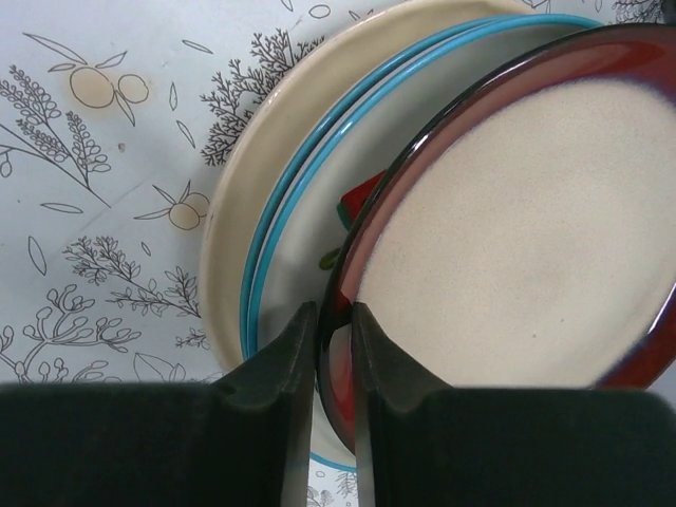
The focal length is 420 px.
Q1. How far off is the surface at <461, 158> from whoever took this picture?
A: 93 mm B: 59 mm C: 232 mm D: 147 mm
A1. D: 147 mm

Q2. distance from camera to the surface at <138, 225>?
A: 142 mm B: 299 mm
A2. A: 142 mm

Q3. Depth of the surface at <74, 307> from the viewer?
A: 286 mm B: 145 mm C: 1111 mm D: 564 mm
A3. B: 145 mm

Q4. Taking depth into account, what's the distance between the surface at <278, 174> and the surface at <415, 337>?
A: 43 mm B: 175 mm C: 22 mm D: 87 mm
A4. D: 87 mm

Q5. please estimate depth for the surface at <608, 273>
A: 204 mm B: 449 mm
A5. A: 204 mm

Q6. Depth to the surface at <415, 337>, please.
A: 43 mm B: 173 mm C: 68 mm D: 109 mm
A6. B: 173 mm

